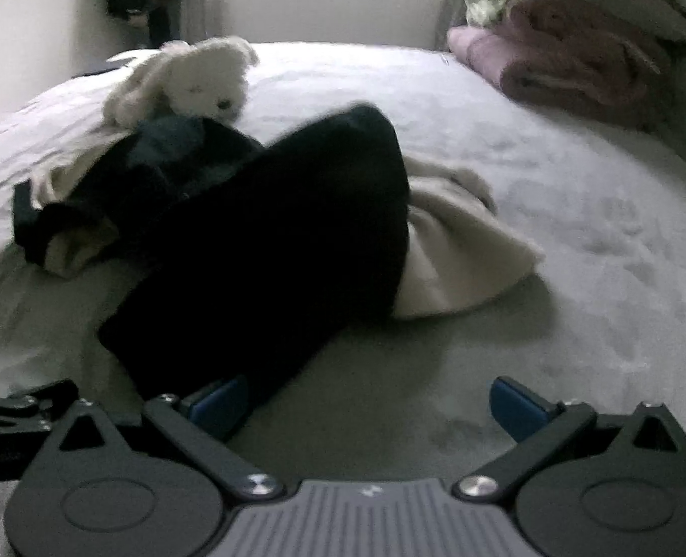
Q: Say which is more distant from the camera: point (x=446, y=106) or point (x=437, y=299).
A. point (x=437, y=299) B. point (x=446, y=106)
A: B
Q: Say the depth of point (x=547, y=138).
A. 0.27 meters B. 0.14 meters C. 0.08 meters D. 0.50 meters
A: D
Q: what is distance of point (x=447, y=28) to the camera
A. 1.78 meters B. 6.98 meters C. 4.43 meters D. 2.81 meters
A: A
